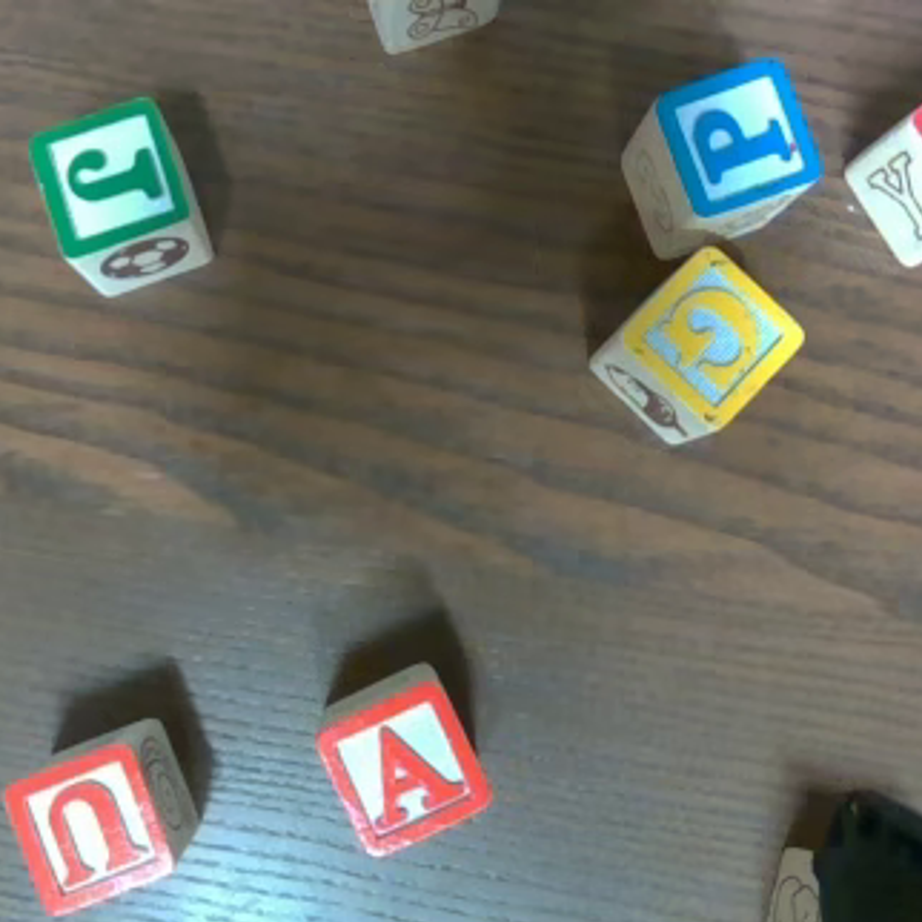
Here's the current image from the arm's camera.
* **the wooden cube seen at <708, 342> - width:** 4 cm.
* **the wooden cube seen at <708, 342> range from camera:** 20 cm.
